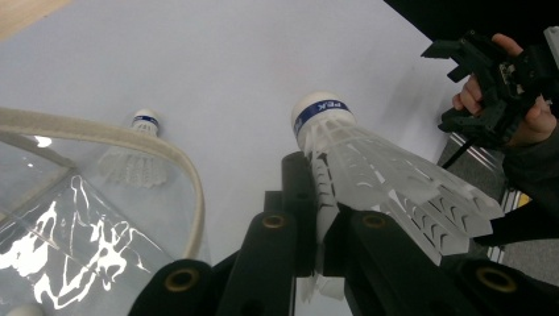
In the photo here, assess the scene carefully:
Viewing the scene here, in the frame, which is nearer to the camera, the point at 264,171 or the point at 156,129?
the point at 156,129

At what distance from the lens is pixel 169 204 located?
0.30m

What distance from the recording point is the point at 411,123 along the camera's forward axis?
0.43 m

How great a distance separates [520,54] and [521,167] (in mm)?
169

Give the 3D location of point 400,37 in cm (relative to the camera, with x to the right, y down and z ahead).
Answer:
(20.0, -20.2, 47.4)

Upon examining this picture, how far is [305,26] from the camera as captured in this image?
1.398 feet

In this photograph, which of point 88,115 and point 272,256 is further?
point 88,115

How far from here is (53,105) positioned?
0.980 ft

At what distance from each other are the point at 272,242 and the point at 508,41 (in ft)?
1.39

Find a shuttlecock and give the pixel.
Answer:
(369,166)

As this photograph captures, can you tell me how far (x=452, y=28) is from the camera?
55.2 cm

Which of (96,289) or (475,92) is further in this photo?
(475,92)

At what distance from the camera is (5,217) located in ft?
0.85

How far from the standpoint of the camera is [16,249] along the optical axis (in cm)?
25.7

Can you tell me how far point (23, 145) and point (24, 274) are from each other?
0.431 feet

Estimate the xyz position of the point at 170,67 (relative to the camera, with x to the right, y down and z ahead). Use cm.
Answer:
(-13.3, -11.1, 34.8)

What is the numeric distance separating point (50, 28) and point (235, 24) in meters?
0.21

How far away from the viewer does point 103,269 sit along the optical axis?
27.2 cm
